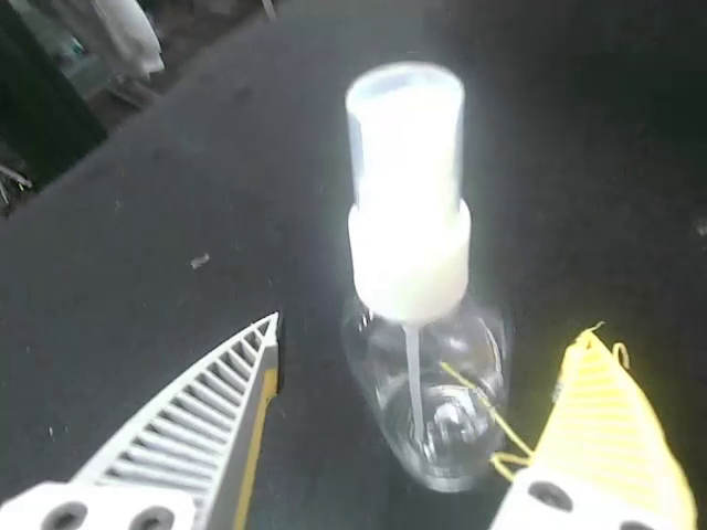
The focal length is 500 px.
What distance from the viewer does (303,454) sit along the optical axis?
200 millimetres

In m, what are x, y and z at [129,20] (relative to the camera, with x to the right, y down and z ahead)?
(-0.533, -0.602, 1.275)

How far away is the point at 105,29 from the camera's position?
1269 millimetres

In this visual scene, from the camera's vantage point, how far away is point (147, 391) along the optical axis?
0.24m

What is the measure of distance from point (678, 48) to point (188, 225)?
0.979 ft

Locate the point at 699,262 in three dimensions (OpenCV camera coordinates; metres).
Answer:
(0.145, 0.002, 0.204)

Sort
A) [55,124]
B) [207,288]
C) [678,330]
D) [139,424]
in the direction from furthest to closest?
[55,124] > [207,288] > [678,330] > [139,424]

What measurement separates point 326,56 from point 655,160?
0.23 m

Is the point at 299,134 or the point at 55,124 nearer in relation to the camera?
the point at 299,134

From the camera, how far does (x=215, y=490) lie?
0.265 ft

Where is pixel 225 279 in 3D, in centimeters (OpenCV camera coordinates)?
(-6.1, 1.1, 26.7)

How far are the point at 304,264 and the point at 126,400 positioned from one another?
0.11 metres

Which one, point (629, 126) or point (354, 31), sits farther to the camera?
point (354, 31)

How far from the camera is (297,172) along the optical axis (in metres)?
0.30

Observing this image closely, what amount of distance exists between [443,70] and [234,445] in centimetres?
29.5

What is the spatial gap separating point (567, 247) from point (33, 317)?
0.29m

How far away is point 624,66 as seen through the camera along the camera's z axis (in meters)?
0.28

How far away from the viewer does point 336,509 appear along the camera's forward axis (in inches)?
7.26

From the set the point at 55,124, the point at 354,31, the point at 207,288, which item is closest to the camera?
the point at 207,288

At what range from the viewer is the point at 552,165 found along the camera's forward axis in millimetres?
255

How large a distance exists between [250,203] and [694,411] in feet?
0.76

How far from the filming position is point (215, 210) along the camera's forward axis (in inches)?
11.91

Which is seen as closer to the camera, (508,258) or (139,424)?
(139,424)
